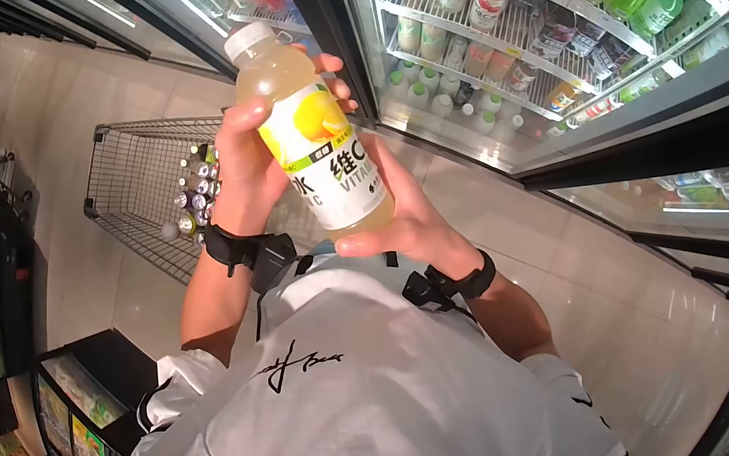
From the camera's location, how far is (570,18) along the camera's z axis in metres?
0.455

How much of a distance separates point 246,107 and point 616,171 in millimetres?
848

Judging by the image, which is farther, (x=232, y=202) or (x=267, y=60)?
(x=232, y=202)

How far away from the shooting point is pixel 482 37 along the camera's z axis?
62.9cm

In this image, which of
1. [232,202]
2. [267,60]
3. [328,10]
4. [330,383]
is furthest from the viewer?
[328,10]

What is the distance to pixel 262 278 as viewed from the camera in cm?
32.8

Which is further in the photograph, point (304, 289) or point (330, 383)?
point (304, 289)

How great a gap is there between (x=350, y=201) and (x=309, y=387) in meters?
0.147

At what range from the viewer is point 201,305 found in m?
0.335

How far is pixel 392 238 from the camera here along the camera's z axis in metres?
0.256

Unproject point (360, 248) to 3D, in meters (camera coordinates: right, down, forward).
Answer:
(-0.003, 0.016, 0.256)

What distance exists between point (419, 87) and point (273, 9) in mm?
588

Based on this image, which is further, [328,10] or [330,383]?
[328,10]

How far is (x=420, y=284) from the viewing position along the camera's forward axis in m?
0.351

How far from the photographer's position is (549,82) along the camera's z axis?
0.842 meters

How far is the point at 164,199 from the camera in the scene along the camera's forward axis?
116.8 cm

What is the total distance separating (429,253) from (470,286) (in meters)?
0.069

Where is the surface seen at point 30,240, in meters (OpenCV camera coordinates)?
(-2.926, 0.268, 1.780)

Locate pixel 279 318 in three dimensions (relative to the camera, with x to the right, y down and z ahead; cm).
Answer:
(-11.4, 12.8, 43.1)

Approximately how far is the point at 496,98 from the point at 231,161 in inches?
40.50

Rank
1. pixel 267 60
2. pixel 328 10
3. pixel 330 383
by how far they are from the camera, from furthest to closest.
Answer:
pixel 328 10 → pixel 330 383 → pixel 267 60

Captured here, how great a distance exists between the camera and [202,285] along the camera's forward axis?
0.330 meters

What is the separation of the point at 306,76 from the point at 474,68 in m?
0.789
